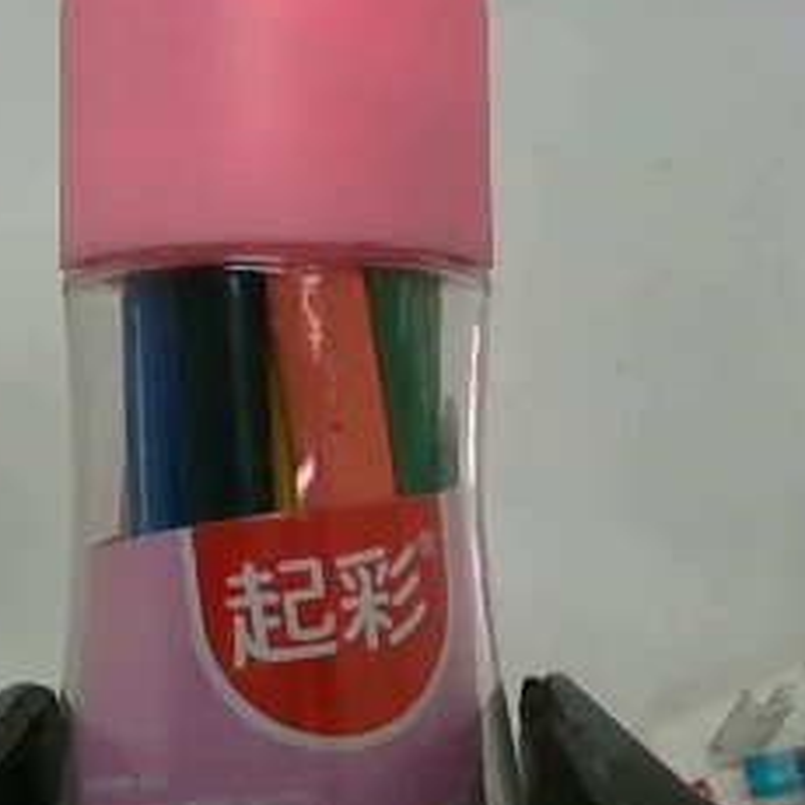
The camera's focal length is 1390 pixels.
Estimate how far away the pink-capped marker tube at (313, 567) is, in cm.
12.4
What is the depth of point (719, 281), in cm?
33.3
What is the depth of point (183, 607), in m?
0.115
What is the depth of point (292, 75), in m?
0.110
